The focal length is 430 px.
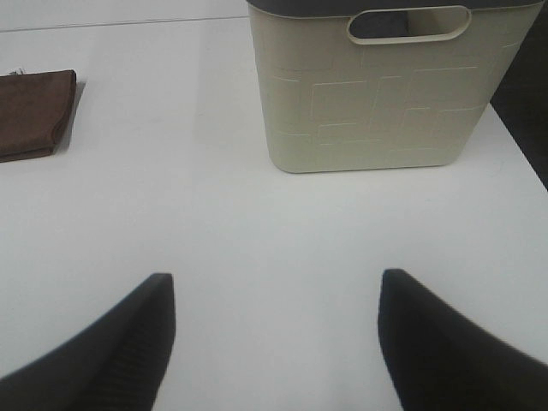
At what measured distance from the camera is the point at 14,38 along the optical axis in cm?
65.7

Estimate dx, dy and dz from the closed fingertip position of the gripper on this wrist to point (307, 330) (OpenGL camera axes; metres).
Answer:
(0.028, -0.085, -0.238)

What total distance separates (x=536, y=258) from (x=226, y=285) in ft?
0.93

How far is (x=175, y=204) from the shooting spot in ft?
1.47

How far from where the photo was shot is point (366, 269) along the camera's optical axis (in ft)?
1.29

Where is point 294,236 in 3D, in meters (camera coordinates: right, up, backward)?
(0.020, -0.045, -0.417)

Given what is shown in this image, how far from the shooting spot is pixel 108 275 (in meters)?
0.40

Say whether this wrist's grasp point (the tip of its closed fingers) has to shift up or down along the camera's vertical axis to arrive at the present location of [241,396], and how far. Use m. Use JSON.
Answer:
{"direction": "down", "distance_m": 0.125}

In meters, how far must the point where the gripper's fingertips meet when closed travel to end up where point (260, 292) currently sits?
0.27

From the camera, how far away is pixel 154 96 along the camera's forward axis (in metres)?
0.56

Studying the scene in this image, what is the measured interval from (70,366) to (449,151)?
434mm

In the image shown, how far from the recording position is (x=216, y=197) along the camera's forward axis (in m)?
0.45

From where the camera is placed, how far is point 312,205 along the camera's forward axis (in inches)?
17.36

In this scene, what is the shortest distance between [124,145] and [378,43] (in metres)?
0.31

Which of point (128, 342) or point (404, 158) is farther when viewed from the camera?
point (404, 158)

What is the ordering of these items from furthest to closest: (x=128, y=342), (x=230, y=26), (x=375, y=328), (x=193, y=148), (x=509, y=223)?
(x=230, y=26) → (x=193, y=148) → (x=509, y=223) → (x=375, y=328) → (x=128, y=342)

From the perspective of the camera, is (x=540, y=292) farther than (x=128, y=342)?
Yes

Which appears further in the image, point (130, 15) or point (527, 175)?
point (130, 15)

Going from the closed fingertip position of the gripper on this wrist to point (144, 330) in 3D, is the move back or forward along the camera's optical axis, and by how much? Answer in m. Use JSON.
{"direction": "back", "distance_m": 0.027}

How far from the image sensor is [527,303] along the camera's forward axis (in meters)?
0.37

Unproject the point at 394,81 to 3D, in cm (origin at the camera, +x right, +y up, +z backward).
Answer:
(10.1, 9.2, -36.3)

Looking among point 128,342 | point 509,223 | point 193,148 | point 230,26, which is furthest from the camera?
point 230,26

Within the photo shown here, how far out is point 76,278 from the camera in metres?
0.39

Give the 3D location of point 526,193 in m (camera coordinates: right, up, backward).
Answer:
(0.259, -0.003, -0.444)

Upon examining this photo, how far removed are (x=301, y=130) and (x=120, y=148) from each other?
225 millimetres

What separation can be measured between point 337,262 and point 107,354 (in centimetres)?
33.5

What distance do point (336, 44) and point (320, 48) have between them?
13 mm
